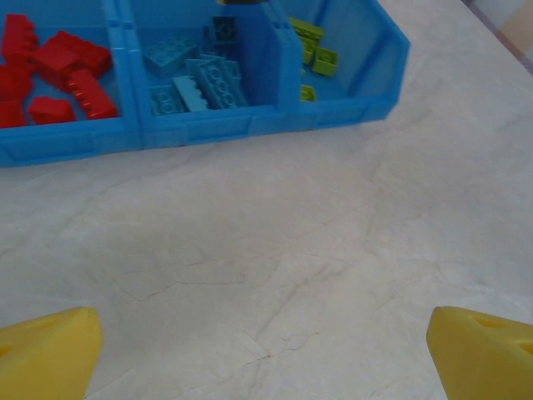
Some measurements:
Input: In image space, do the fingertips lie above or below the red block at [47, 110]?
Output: Below.
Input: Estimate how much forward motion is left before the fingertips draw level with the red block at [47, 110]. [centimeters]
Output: 24.7 cm.
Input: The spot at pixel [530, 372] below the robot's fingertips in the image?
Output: Yes.
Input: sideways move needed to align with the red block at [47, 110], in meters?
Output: Left by 0.204 m.
